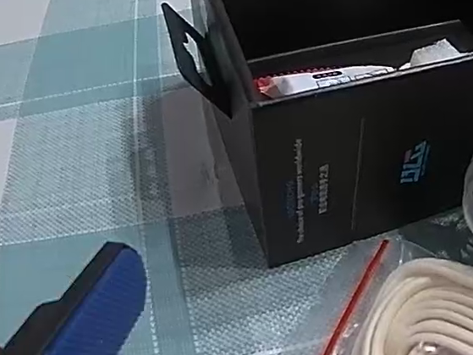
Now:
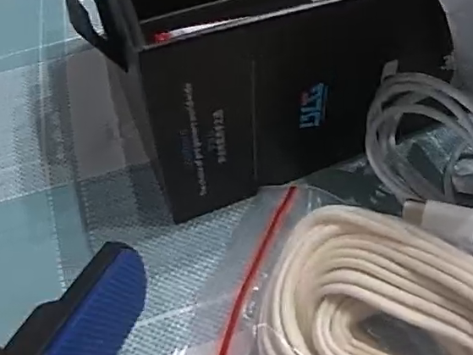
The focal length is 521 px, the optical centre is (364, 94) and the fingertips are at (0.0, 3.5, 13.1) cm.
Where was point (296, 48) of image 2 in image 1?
[402, 107]
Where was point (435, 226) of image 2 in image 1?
out of view
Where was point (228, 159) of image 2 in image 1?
[328, 210]
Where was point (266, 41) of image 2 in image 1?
[376, 100]
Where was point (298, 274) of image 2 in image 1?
[389, 323]
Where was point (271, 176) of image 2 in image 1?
[367, 228]
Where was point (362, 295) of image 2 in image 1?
[451, 344]
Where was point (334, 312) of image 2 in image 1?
out of view
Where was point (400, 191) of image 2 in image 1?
out of view
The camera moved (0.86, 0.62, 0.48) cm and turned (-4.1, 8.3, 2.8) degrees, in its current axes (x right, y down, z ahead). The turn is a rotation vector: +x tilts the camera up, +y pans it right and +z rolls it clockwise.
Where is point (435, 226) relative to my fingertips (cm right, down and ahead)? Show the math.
Same point in image 1: out of view, so can't triangulate
Depth ≈ 14.5 cm
Right of the camera = (x - centre x) × depth / focal length = (435 - 364) × 14.5 / 521 = 2.0 cm
Down from the camera = (y - centre y) × depth / focal length = (226 - 94) × 14.5 / 521 = 3.7 cm
Offset = (right, down, depth) - fingertips = (2.0, 3.7, 14.5) - (0.0, 3.5, 13.1) = (2.0, 0.2, 1.4) cm
Between the fingers? maybe
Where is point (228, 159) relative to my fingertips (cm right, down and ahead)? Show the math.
Same point in image 1: (328, 210)
Lens distortion: too large to triangulate
Depth ≈ 15.5 cm
Right of the camera ≈ -4.2 cm
Down from the camera ≈ 2.0 cm
Offset = (right, down, depth) - fingertips = (-4.2, 2.0, 15.5) - (0.0, 3.5, 13.1) = (-4.2, -1.5, 2.4) cm
Between the fingers? no
